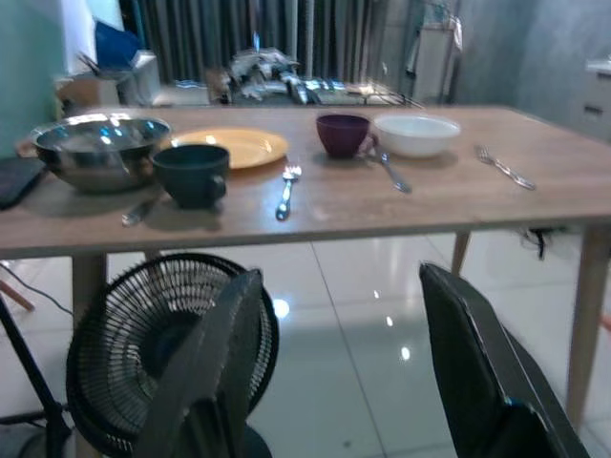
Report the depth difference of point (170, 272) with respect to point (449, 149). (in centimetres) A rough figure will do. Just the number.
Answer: -14
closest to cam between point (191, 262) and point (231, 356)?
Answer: point (231, 356)
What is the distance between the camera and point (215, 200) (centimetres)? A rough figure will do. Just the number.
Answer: 47
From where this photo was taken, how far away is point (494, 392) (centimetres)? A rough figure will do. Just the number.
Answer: 7
